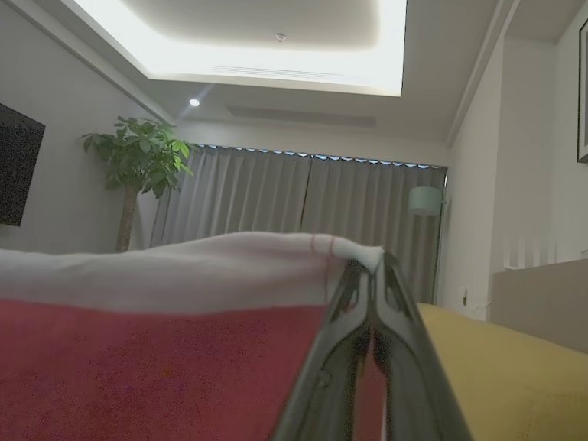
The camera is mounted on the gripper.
Please tell me whether the spot at pixel (334, 176) or the spot at pixel (11, 66) is farther from the camera. Reply in plain English. The spot at pixel (334, 176) is farther.
Using depth, how far is the spot at pixel (424, 78) from the spot at pixel (156, 186) in meters? A rough figure will do. Reply in plain English. Roughly 2.4 meters.
What's the depth of the spot at pixel (552, 95) in this frame in meters? A rough figure will do. Reply in plain English. It's 1.7 meters away.
Taking 9 meters as the threshold, is the spot at pixel (156, 186) beyond it from the camera? (Y/N) N.
Find the distance between the spot at pixel (38, 89) and the camera. Give it in meters. A rough figure will do. Reply in plain English. The depth is 3.0 meters.
What's the camera's distance to the spot at pixel (37, 204) in meters? A rough figure will do. Reply in plain English. Roughly 3.0 meters from the viewpoint.
Give me the depth of the spot at pixel (424, 78). Give it in meters. A rough figure will do. Reply in plain English. It's about 2.8 meters away.
